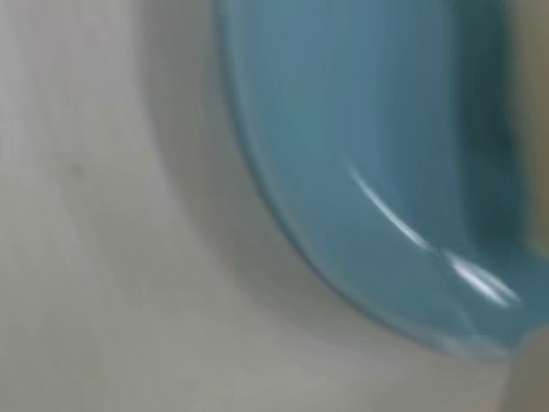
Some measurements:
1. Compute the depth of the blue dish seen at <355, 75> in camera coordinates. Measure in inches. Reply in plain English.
About 9.0 in.
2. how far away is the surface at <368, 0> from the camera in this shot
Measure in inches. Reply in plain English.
The depth is 8.9 in.
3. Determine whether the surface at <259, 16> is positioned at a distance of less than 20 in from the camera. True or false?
true
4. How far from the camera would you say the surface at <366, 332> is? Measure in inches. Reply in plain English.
About 10.4 in.
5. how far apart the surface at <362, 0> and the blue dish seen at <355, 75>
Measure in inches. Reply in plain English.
The distance is about 0.7 in.
